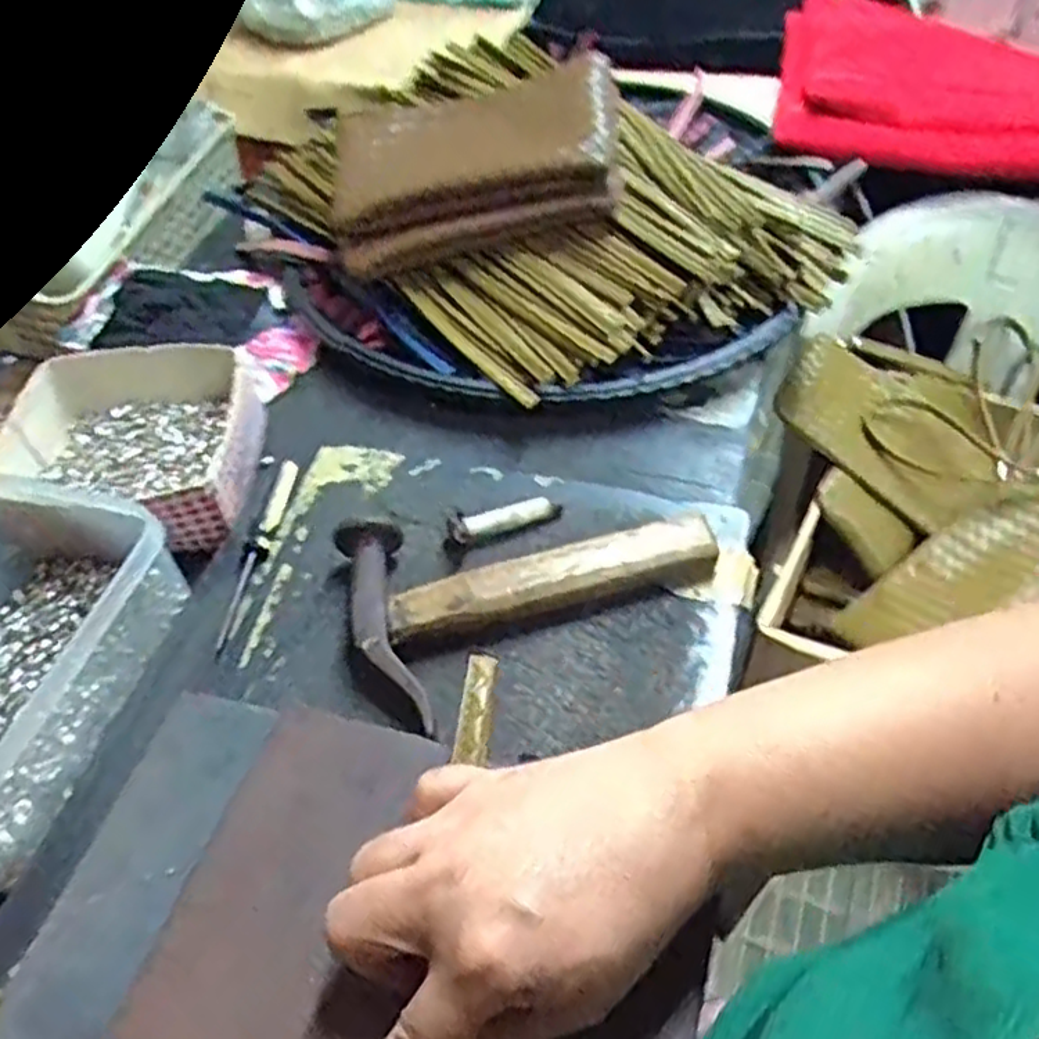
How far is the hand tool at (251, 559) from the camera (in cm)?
49.4
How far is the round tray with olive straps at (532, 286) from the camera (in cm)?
64.2
